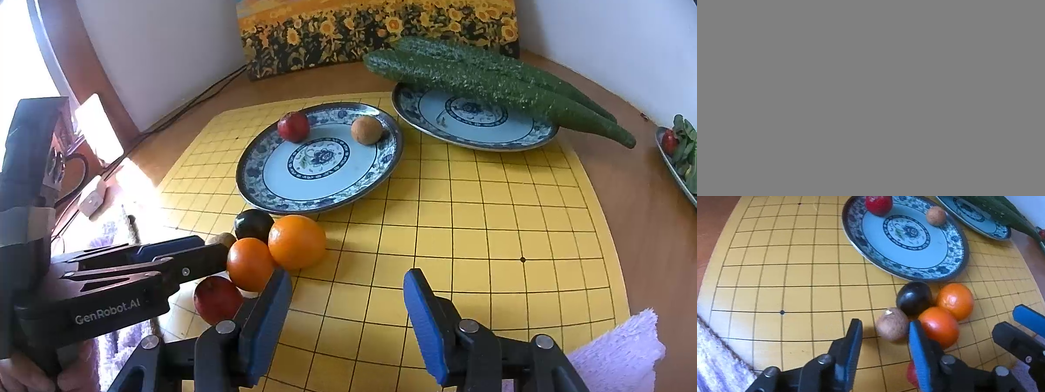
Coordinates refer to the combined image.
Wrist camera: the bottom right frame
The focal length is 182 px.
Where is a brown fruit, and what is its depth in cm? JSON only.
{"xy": [892, 324], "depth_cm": 12.0}
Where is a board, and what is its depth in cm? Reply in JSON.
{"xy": [773, 268], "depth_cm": 13.6}
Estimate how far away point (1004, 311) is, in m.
0.182
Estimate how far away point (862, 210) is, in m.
0.195
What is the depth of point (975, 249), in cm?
22.6
